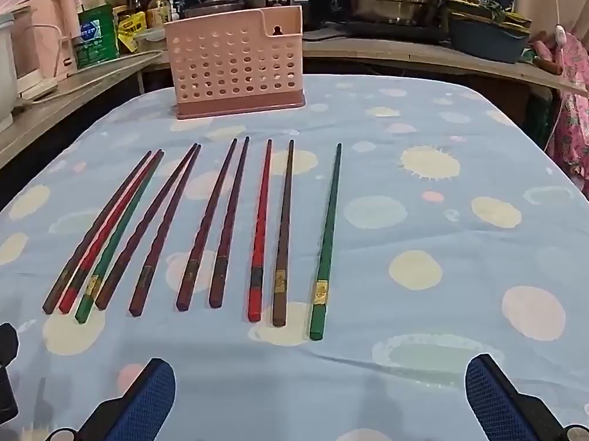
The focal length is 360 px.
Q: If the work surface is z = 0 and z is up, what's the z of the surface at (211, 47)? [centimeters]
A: 9.8 centimetres
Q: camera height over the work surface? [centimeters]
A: 16.4 centimetres
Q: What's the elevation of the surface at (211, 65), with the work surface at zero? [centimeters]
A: 7.2 centimetres
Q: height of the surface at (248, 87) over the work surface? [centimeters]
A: 3.3 centimetres
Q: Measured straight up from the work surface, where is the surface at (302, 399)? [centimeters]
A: 0.0 centimetres
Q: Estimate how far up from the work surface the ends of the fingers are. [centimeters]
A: 4.9 centimetres
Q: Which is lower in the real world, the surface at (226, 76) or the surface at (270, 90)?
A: the surface at (270, 90)
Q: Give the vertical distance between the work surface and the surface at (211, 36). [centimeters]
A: 11.4 centimetres
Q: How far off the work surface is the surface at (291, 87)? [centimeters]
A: 2.7 centimetres
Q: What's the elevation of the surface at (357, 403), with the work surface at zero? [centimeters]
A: 0.0 centimetres
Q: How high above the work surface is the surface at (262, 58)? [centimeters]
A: 7.3 centimetres
